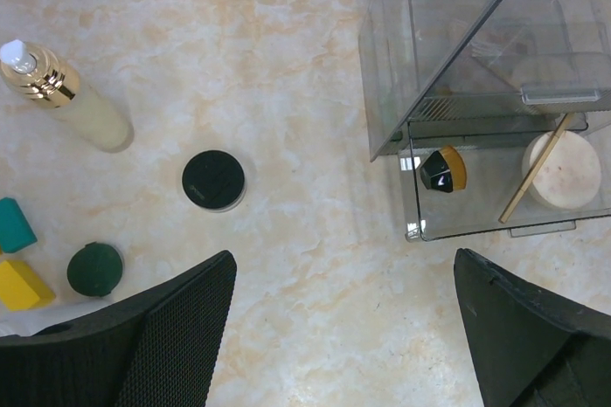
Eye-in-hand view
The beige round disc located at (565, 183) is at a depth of 16 inches.
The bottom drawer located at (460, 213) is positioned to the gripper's right.
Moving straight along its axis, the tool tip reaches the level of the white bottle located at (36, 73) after 7 inches.
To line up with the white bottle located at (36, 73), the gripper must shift left.
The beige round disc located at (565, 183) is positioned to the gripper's right.
